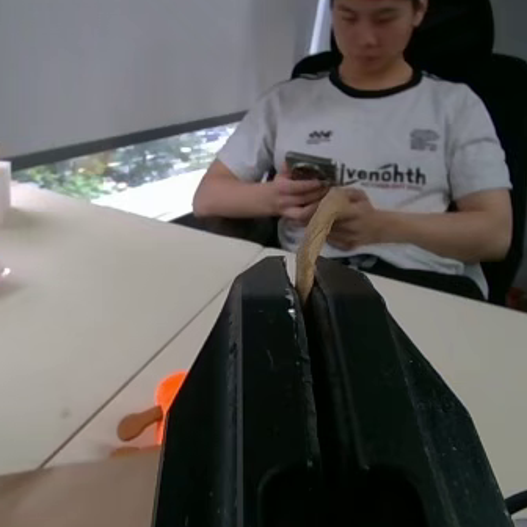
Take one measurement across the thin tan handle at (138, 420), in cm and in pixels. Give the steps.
Actual size ≈ 3.2 cm
Edge pixels: (117, 435), (160, 407)
Size in the image = √((160 - 117)² + (435 - 407)²) = 51 px
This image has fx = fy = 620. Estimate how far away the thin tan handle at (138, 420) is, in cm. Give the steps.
Depth = focal length · actual size / size in the image = 620 · 3.2 / 51 = 38.9 cm
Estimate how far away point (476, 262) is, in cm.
107.5
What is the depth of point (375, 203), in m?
1.097
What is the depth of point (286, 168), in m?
0.941
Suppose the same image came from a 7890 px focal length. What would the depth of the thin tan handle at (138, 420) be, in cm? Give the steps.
Depth = focal length · actual size / size in the image = 7890 · 3.2 / 51 = 495.1 cm
